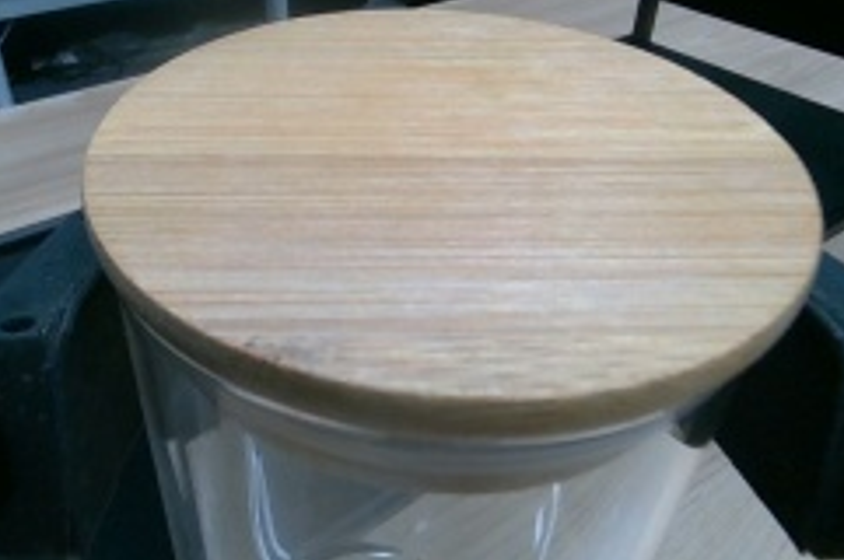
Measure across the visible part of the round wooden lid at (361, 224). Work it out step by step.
Real span ≈ 6.8 cm
Edge pixels: (89, 224), (817, 224)
Span in the image = 817 - 89 = 728 px
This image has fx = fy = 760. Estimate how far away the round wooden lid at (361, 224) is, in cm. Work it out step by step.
Distance from the camera = focal length · real span / span in the image = 760 · 6.8 / 728 = 7.1 cm
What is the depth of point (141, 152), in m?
0.08
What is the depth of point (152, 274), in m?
0.07
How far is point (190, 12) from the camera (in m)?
2.34
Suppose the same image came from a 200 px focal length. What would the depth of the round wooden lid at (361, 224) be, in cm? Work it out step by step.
Distance from the camera = focal length · real span / span in the image = 200 · 6.8 / 728 = 1.9 cm
